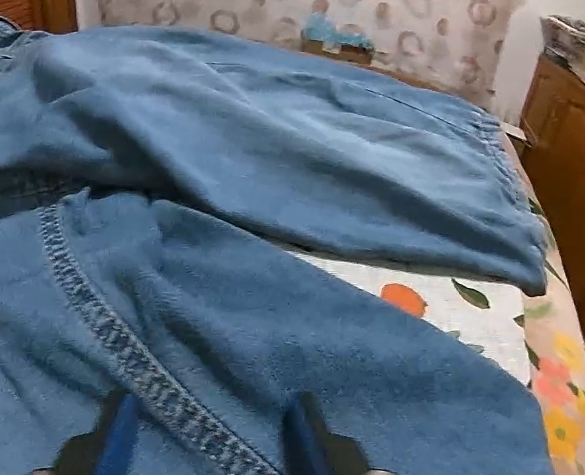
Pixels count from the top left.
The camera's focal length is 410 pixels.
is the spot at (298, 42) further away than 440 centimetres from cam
No.

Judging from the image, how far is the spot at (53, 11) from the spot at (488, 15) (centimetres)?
Looks like 194.4 centimetres.

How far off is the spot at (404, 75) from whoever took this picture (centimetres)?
About 200.2 centimetres.

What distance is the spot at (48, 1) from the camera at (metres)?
About 1.238 metres.

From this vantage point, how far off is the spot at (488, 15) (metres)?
The depth is 1.709 metres.

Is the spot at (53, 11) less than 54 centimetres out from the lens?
No.

